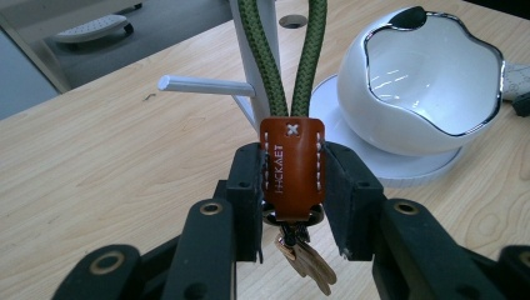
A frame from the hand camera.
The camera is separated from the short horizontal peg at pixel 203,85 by 12.2 centimeters.
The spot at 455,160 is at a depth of 25.4 centimeters.
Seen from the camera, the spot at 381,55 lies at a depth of 26.7 centimeters.
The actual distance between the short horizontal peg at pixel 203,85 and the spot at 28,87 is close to 154.4 centimeters.
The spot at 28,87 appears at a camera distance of 122.6 centimeters.
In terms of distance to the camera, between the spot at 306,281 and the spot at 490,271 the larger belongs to the spot at 306,281.
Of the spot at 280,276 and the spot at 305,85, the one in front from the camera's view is the spot at 305,85.
